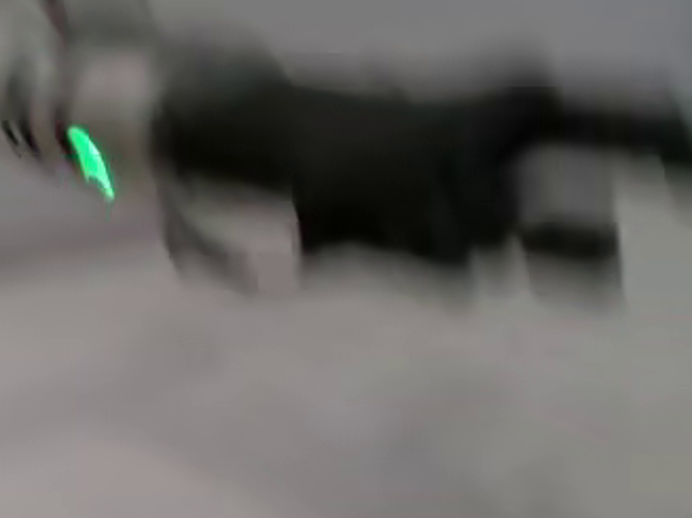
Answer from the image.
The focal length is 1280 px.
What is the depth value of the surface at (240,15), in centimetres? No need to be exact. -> About 76 centimetres from the camera.
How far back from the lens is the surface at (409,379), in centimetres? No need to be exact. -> It's 70 centimetres away.
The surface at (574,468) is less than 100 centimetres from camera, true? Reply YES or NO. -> YES.
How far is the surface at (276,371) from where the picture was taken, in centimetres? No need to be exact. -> About 72 centimetres from the camera.
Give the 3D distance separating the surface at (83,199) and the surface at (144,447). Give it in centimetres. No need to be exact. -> About 19 centimetres.
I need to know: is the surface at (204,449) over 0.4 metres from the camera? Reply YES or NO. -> YES.
